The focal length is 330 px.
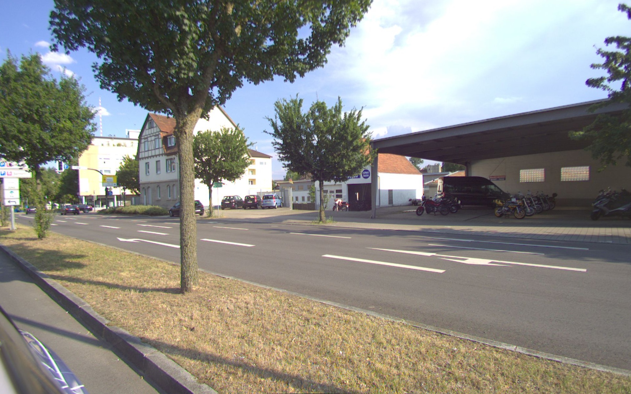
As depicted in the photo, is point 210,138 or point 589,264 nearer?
point 589,264

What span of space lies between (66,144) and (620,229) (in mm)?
20109

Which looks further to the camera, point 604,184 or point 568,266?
point 604,184

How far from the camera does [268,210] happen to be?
113 feet

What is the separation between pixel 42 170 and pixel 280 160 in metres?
11.7

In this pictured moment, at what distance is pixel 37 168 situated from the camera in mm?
11716

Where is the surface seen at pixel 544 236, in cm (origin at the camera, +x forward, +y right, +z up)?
(1164, 830, -139)

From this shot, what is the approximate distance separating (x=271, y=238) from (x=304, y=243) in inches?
88.0

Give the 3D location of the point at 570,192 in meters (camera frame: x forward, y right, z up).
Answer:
(29.54, 23.41, 0.28)

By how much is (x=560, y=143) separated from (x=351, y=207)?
1972cm

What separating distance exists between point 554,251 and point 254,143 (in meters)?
22.1

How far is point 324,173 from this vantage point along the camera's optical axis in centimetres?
1885

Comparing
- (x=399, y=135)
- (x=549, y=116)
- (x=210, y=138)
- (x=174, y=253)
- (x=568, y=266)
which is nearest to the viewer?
(x=568, y=266)

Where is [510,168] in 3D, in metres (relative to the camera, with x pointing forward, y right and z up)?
(33.00, 20.09, 2.63)

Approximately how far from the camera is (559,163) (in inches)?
1184

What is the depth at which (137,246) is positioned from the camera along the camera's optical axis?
35.3 ft

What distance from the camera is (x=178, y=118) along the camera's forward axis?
4.25 meters

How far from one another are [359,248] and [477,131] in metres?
11.1

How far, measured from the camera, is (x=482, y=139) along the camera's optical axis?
66.3 ft

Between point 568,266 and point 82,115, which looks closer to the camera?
point 568,266

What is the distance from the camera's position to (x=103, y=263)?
23.7 ft

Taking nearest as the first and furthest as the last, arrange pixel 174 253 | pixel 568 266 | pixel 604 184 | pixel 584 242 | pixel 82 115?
pixel 568 266, pixel 174 253, pixel 584 242, pixel 82 115, pixel 604 184

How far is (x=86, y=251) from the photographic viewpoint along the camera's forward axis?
891 cm
